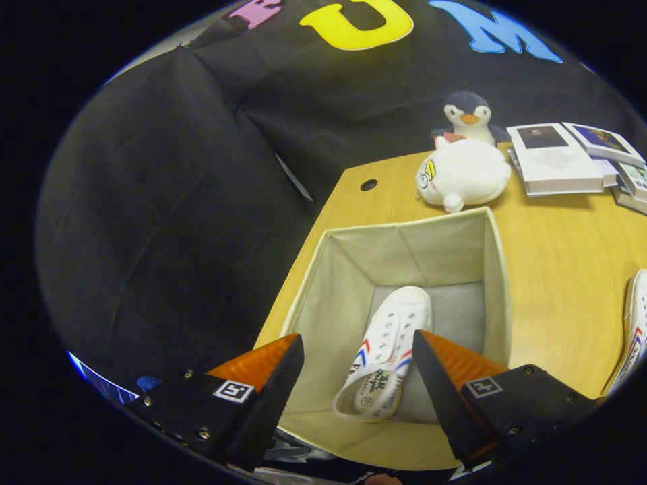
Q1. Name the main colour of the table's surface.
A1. Light yellowish wood

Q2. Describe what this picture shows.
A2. A two-fingered gripper with orange pads reaches over an open cream fabric bin holding a white canvas shoe, on a wooden table with plush toys, books and another shoe, in front of a black cloth backdrop with colourful letters.

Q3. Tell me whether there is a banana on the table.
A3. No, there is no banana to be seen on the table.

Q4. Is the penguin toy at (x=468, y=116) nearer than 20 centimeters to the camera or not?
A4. no

